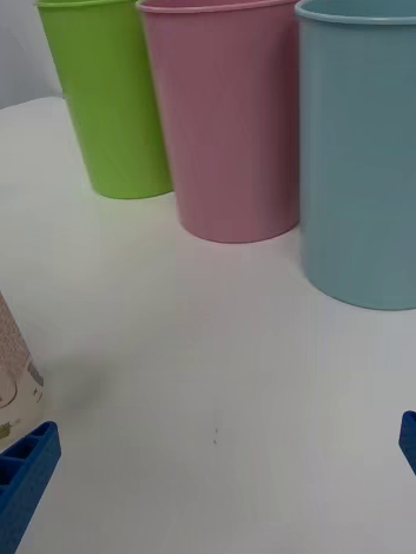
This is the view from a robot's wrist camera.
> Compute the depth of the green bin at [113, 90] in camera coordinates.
533mm
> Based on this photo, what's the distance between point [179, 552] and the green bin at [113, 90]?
469mm
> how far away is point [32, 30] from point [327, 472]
1082mm
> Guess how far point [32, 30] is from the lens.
1020mm
